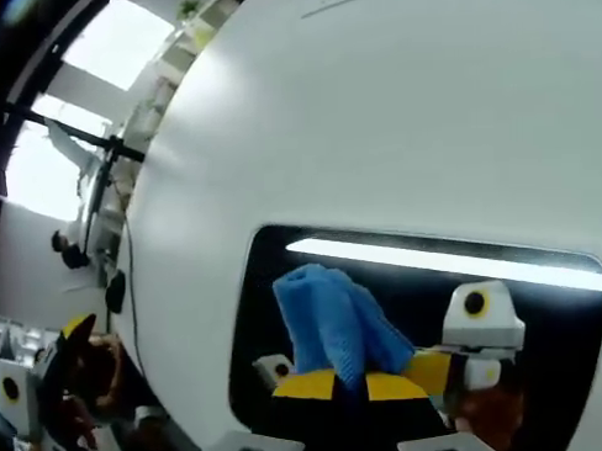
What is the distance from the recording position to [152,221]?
38.8 cm

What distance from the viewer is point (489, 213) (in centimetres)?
10.8

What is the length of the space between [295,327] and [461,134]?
143mm

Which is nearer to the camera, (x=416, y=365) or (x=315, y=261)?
(x=416, y=365)

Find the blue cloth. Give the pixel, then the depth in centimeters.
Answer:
[331, 316], 11.2 centimeters

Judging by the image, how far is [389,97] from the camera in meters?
0.166

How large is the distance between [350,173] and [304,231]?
49 millimetres

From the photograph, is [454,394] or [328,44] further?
[328,44]

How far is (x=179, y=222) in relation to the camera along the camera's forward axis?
1.012ft

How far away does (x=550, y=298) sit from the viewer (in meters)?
0.073

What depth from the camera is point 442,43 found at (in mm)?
151

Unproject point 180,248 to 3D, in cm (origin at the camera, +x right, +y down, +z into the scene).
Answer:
(-14.5, 2.4, 28.8)

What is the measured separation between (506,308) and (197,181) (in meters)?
0.323

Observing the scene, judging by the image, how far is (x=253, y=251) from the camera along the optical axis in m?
0.196

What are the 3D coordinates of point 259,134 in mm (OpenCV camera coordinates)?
(-43, -90, 247)

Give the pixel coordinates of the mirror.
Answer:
[547, 309]

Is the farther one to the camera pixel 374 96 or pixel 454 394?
pixel 374 96

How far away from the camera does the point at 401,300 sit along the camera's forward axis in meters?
0.120

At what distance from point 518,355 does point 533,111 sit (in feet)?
0.463
